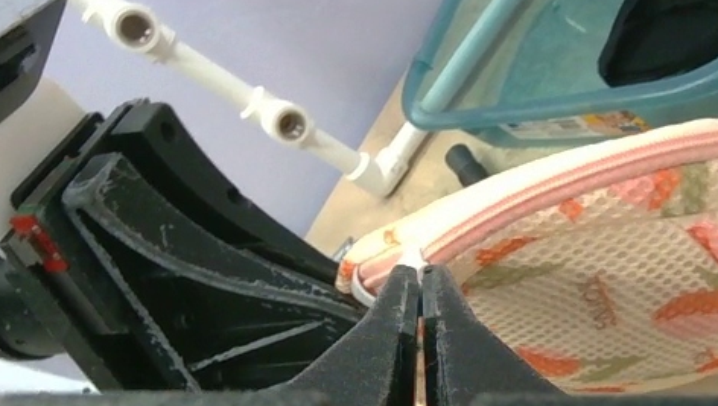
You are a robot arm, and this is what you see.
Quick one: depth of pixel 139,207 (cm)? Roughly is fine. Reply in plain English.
Approximately 20 cm.
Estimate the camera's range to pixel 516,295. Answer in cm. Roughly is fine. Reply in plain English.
Pixel 516,295 sits about 18 cm away.
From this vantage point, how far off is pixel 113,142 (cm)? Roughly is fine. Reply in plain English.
Around 21 cm.
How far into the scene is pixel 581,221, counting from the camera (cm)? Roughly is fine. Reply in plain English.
17 cm, roughly.
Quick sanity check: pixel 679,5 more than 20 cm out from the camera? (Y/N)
Y.
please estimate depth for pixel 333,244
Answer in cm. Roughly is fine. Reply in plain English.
That's 75 cm.
